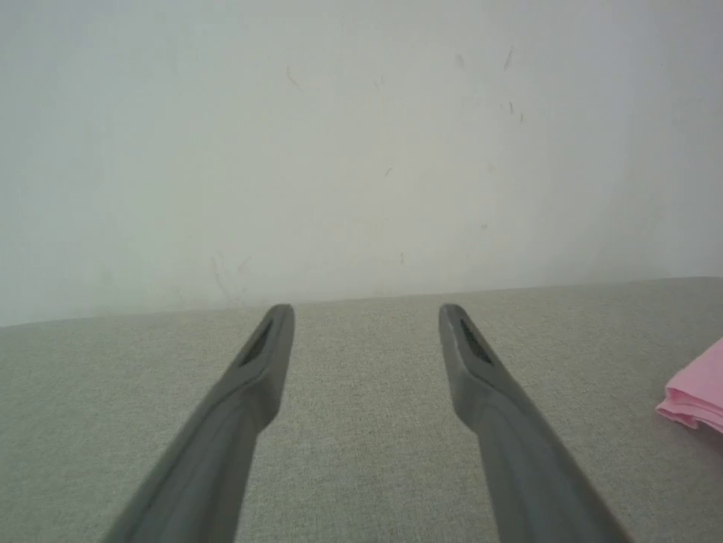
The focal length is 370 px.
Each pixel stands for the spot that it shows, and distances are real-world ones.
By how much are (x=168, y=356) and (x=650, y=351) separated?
0.408 m

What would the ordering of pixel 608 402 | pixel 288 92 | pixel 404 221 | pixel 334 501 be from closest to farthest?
pixel 334 501 < pixel 608 402 < pixel 288 92 < pixel 404 221

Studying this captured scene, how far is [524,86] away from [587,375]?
390mm

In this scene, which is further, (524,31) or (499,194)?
(499,194)

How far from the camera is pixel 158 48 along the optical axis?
1.323 ft

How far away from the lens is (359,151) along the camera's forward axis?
49.0 cm

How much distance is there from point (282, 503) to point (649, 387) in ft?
0.883

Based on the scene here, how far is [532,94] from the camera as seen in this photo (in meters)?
0.488

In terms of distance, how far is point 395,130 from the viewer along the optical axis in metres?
0.483

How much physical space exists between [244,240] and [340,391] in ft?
1.033

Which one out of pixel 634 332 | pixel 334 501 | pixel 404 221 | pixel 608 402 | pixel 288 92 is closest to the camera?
pixel 334 501

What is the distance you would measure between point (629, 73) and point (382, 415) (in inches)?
22.76

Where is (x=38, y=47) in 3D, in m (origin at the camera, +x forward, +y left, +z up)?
(0.384, 0.340, 0.236)

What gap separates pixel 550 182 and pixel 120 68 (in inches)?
22.76

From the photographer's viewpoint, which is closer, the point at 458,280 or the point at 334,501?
the point at 334,501

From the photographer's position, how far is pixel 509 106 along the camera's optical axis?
0.492m

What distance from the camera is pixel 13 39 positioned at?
0.377m

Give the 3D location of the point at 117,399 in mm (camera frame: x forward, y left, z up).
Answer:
(274, 175, -92)

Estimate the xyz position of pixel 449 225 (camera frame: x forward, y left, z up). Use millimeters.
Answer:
(559, -133, 69)

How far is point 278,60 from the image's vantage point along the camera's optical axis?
42.6cm

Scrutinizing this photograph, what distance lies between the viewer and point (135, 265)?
1.687 ft

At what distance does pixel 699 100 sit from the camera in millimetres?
525
